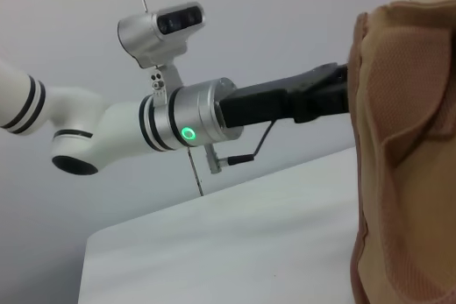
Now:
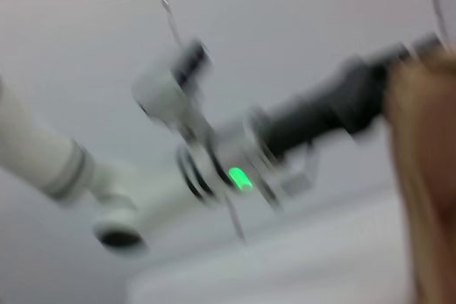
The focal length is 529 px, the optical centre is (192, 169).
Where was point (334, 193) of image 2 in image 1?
[295, 152]
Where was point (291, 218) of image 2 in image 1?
[253, 177]
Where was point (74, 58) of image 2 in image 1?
[32, 7]
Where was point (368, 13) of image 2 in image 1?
out of view
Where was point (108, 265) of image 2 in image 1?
[68, 223]
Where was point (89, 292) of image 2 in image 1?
[49, 249]
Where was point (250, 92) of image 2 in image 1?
[214, 48]
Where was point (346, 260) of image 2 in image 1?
[304, 215]
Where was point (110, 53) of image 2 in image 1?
[69, 3]
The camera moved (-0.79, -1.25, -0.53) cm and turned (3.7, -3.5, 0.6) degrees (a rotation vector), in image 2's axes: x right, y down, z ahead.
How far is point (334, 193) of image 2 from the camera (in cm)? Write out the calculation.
Same point in image 1: (295, 152)
Lens distortion: small
Without the rotation = (295, 152) rotated by (-3.7, 3.5, -0.6) degrees = (329, 185)
Shift in y = 185 − 193 = -8 px, too small to triangulate
Estimated depth ≈ 85.6 cm
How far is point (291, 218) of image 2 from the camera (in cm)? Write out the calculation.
Same point in image 1: (253, 177)
Lens distortion: small
Without the rotation = (253, 177) rotated by (-3.7, 3.5, -0.6) degrees = (287, 211)
Shift in y = 211 − 218 = -7 px, too small to triangulate
Estimated depth ≈ 84.9 cm
